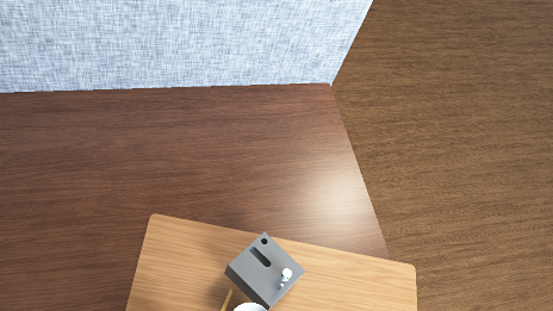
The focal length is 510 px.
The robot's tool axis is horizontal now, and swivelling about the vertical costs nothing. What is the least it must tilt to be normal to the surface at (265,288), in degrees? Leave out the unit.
89
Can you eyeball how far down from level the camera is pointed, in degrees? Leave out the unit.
54
